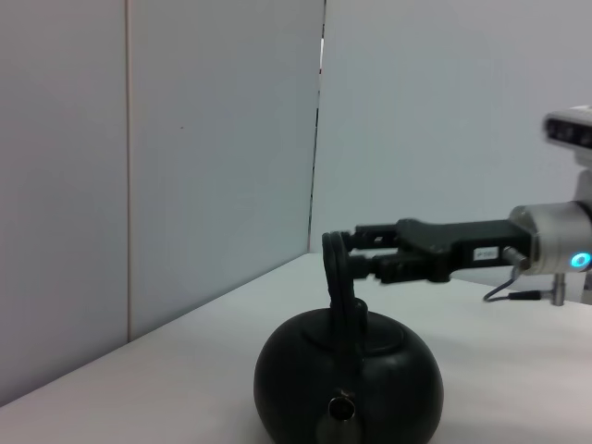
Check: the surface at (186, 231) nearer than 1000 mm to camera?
Yes
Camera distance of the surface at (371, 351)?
Around 369 mm
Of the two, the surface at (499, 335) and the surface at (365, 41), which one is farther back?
The surface at (365, 41)
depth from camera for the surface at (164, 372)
Around 504 mm
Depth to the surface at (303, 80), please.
Around 809 mm
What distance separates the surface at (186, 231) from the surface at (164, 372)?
Around 168 mm
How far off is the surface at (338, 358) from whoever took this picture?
Around 365 mm
